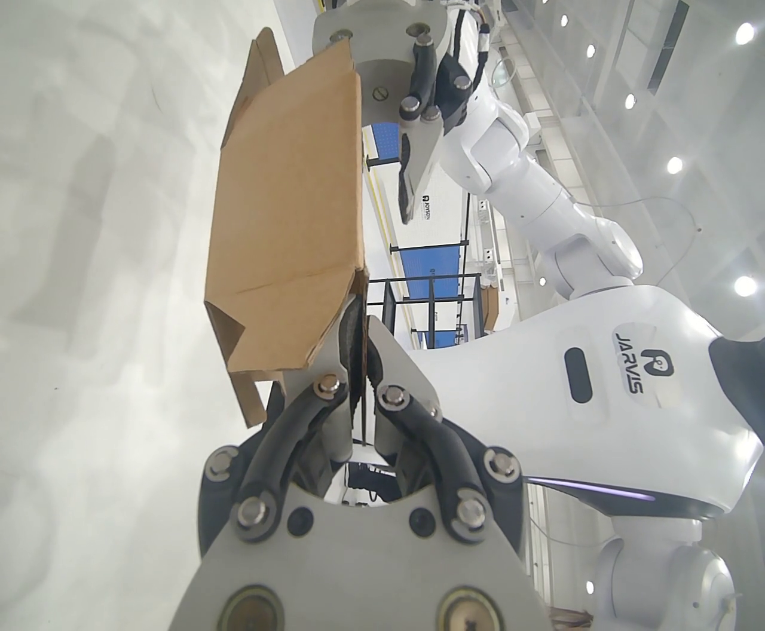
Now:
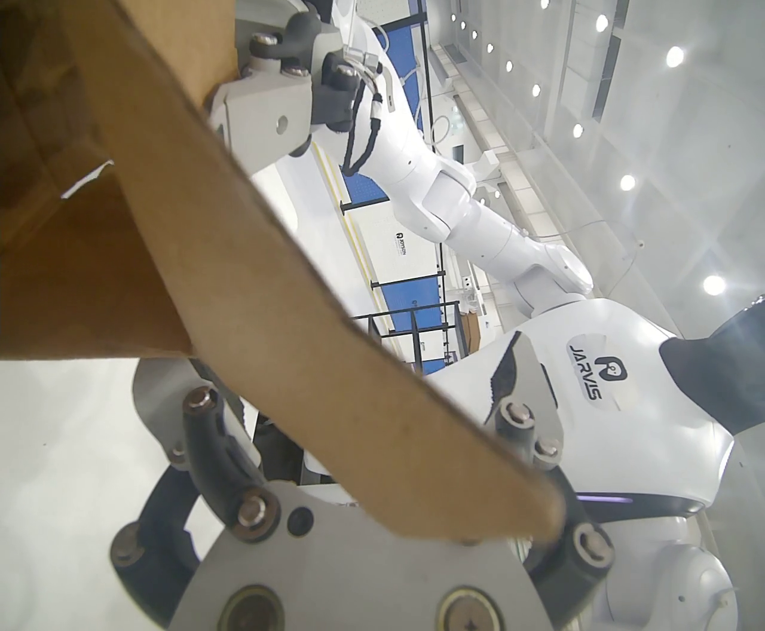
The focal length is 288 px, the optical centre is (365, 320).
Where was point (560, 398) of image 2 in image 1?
[596, 387]
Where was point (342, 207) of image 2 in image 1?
[368, 162]
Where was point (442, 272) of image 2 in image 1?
[465, 242]
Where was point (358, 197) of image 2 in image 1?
[384, 152]
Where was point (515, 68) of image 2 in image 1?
[571, 23]
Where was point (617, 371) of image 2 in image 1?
[663, 366]
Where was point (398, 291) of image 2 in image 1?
[417, 258]
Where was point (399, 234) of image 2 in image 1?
[425, 197]
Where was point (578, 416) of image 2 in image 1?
[614, 408]
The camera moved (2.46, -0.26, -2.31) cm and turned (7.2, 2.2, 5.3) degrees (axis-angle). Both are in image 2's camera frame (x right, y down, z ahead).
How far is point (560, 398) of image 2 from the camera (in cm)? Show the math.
In image 1: (596, 387)
Lens distortion: too large to triangulate
Estimated depth ≈ 34.2 cm
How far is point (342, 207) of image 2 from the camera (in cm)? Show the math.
In image 1: (368, 162)
Lens distortion: small
With the camera's turn undone = (368, 162) rotated by (-7.2, -2.2, -5.3) degrees = (345, 207)
Parallax in x = 345 - 342 = 3 px, too small to triangulate
Estimated depth ≈ 349.8 cm
